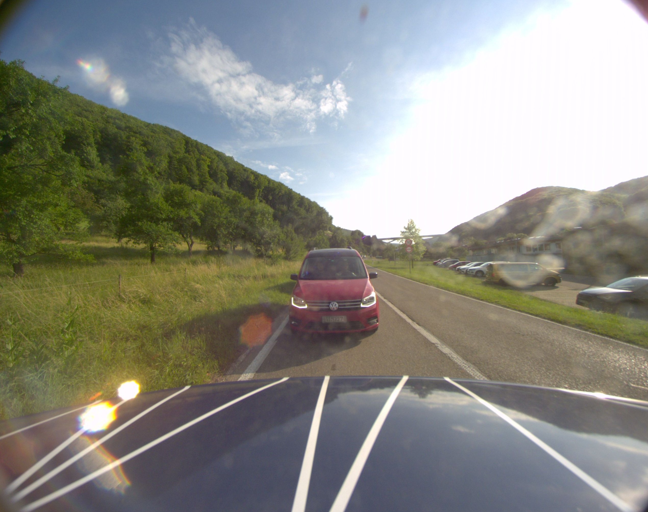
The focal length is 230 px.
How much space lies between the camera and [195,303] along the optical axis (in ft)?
25.7

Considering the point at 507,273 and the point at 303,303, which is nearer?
the point at 303,303

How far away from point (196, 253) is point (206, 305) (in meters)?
20.4

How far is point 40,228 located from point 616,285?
23916mm

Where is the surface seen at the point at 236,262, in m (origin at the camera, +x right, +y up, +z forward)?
(-9.01, -0.72, 24.07)

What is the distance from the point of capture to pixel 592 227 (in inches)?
1029

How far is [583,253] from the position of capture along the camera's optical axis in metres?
25.2

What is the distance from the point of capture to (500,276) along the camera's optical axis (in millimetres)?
19032

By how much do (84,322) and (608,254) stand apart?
35.5 metres

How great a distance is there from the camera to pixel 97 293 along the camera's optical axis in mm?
10008

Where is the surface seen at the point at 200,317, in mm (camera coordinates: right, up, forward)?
(-3113, -1571, 5910)

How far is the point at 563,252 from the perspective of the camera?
31.1 meters

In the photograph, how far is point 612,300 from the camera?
30.6 feet

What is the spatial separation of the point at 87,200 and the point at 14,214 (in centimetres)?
4216

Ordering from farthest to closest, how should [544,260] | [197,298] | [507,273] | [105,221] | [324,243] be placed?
[324,243] > [544,260] > [105,221] > [507,273] > [197,298]

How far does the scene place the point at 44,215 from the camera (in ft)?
29.0

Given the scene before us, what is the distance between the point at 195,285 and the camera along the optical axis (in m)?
11.5

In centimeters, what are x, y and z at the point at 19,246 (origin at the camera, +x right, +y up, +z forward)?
(-1467, 46, 1146)

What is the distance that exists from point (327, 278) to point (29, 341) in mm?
5882

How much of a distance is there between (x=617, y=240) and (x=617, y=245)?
2.32ft

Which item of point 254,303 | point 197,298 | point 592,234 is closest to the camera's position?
point 254,303

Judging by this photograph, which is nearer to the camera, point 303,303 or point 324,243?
point 303,303

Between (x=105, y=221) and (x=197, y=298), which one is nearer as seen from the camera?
(x=197, y=298)
